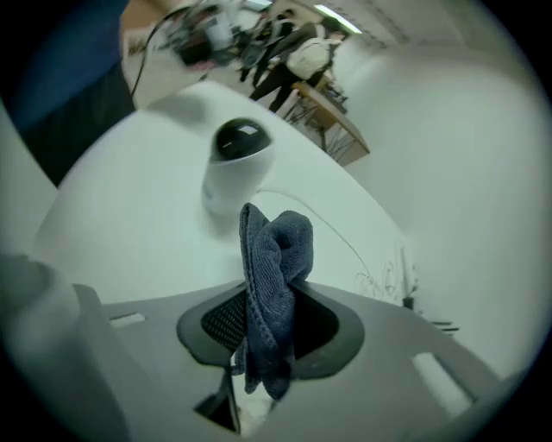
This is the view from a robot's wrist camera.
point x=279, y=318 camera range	3.1 inches
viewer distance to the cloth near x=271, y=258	3.7 inches
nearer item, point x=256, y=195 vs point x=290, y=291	point x=290, y=291
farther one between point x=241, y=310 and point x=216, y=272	point x=216, y=272
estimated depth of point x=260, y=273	3.5 inches
